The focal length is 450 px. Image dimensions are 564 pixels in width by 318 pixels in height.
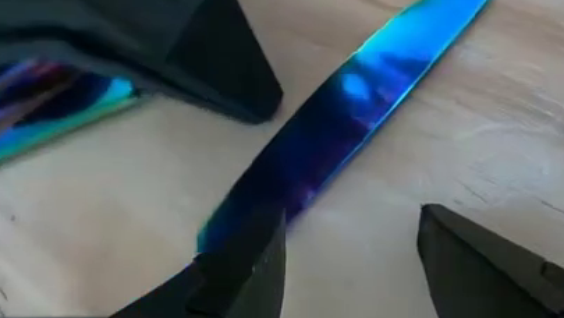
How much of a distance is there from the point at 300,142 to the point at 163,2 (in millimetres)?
49

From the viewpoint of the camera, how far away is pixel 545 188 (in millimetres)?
98

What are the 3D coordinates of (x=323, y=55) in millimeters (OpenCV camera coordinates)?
(12, -29, 127)

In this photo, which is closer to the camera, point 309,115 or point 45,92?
point 309,115

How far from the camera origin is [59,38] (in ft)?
0.323

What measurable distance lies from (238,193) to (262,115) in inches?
0.90

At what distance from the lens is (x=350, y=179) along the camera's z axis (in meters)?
0.117

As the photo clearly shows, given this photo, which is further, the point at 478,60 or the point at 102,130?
the point at 102,130

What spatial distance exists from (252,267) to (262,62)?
72 mm

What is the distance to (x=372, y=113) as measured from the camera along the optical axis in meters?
0.117

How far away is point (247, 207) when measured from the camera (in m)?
0.126

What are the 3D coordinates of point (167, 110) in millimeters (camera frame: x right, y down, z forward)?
(-35, -15, 143)

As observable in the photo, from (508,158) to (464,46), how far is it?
0.032 m

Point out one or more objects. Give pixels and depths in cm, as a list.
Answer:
- blue knife blade (353, 105): 11.9 cm

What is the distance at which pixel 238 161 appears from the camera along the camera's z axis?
0.131 m

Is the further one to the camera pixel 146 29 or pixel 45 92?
pixel 45 92

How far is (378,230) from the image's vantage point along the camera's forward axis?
111 mm

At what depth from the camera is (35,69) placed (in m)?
0.163
